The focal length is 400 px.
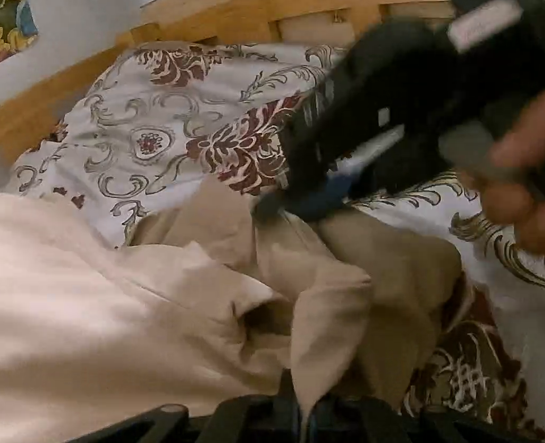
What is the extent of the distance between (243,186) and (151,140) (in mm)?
183

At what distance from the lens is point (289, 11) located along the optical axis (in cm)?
55.1

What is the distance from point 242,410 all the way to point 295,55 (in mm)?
554

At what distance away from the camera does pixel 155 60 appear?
59.1 cm

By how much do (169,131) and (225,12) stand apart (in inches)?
10.95

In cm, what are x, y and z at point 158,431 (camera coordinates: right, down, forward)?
(-2.7, 4.6, 7.6)

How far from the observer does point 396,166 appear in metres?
0.185

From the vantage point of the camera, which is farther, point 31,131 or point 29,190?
point 31,131

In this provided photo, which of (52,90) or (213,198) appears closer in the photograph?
(213,198)

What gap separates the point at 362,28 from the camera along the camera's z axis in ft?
1.640

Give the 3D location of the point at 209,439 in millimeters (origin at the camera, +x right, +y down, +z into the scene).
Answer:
(-14, 46, 75)

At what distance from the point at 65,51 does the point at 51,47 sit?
34mm

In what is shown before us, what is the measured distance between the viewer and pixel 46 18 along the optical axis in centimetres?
64.2

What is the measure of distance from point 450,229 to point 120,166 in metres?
0.419

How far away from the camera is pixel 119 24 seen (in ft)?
2.519

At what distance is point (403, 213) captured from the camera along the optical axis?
0.284 meters

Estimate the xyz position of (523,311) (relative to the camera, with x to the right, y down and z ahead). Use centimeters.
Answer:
(13.3, 4.4, 17.5)

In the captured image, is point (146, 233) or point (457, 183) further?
point (146, 233)

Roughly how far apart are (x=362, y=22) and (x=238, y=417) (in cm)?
54.3

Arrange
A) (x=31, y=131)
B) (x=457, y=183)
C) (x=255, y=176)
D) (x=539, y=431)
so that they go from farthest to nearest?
(x=31, y=131)
(x=255, y=176)
(x=457, y=183)
(x=539, y=431)

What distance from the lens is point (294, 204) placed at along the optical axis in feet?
0.653

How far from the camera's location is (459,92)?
13.9 cm

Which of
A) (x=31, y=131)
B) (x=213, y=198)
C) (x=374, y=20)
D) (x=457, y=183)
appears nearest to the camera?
(x=457, y=183)
